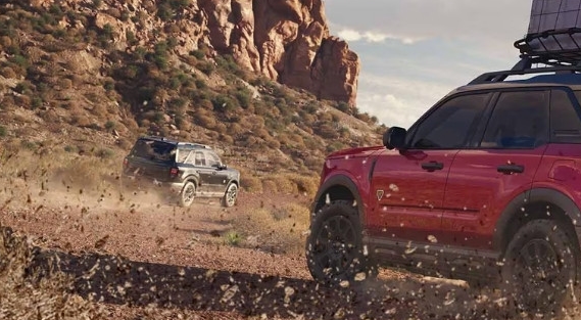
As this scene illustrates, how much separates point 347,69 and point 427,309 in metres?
67.7

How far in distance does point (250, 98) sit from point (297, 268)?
1887 inches

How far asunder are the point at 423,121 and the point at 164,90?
45126mm

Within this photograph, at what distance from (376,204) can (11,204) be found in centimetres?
896

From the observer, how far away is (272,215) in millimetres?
22041

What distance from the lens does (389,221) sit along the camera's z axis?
8282 millimetres

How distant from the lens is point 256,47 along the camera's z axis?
239ft

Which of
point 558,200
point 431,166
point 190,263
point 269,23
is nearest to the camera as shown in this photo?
point 558,200

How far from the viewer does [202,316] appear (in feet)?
22.0

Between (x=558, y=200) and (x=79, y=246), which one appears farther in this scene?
(x=79, y=246)

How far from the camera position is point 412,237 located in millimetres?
7973

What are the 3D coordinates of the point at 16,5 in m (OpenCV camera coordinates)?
(-15.13, -8.58, 54.60)

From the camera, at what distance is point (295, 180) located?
3809 cm

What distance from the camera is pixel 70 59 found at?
5100 cm

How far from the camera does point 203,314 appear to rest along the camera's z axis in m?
6.80

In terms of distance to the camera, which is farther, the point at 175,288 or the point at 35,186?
the point at 35,186

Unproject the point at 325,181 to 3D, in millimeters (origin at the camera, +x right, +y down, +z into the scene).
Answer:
(337, 207, 9277)

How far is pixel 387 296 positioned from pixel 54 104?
4004 centimetres

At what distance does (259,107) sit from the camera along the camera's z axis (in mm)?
58346

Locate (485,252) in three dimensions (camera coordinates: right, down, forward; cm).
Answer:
(147, 70, 717)

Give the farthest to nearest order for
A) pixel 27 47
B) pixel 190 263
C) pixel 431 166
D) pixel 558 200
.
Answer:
pixel 27 47, pixel 190 263, pixel 431 166, pixel 558 200

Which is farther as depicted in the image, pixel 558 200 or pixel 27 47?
pixel 27 47

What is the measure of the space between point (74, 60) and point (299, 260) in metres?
40.8
